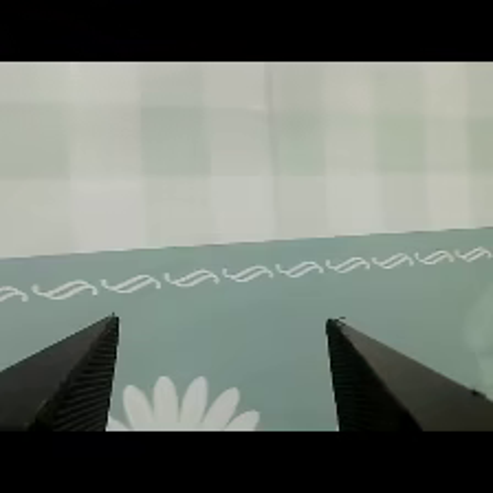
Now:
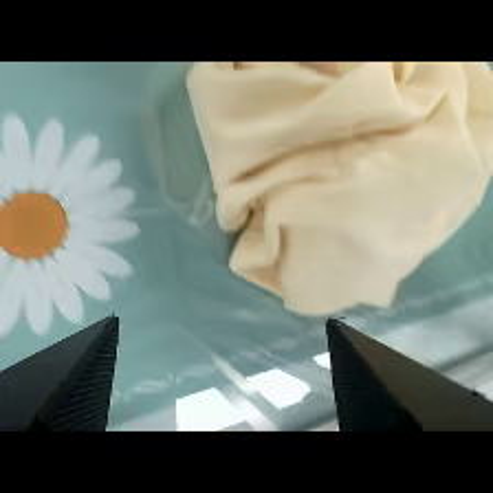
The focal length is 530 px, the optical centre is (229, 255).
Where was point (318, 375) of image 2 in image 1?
out of view
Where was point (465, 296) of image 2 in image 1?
out of view
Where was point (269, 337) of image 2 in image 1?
out of view
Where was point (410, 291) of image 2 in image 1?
out of view
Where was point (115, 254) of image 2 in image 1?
out of view
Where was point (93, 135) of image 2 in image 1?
[234, 392]
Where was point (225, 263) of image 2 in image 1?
out of view
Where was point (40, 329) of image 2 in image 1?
out of view
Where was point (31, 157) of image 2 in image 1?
[178, 417]
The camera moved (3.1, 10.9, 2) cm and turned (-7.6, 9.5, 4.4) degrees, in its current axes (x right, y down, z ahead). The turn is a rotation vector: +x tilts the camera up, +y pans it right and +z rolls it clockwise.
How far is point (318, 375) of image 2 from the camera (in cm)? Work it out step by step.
In image 1: out of view, so can't triangulate
Estimated depth: about 40.1 cm
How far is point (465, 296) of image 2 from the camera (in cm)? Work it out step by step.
In image 1: out of view, so can't triangulate
Estimated depth: about 48.9 cm
